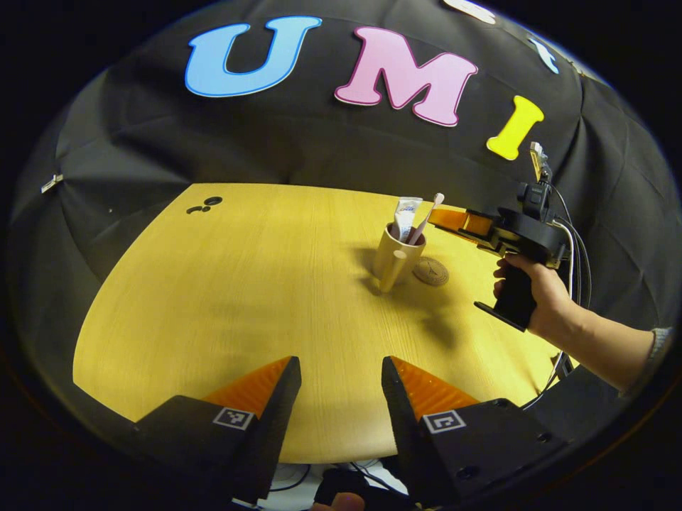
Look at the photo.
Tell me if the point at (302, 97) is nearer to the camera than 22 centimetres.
no
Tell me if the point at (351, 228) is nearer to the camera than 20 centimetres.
no
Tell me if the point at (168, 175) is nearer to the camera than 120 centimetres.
yes
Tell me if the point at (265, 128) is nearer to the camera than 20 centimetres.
no
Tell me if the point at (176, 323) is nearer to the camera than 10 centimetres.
no
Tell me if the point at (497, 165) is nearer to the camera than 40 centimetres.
no
